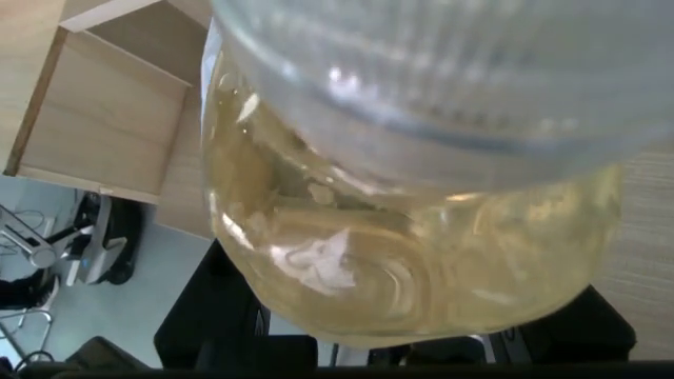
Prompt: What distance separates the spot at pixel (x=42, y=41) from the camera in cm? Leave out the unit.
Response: 61.9

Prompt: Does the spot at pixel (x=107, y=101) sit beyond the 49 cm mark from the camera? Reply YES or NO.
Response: YES

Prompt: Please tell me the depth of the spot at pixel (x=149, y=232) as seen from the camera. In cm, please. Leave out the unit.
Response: 168.2

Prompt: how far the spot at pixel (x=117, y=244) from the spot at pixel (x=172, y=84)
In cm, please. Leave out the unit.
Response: 112.8

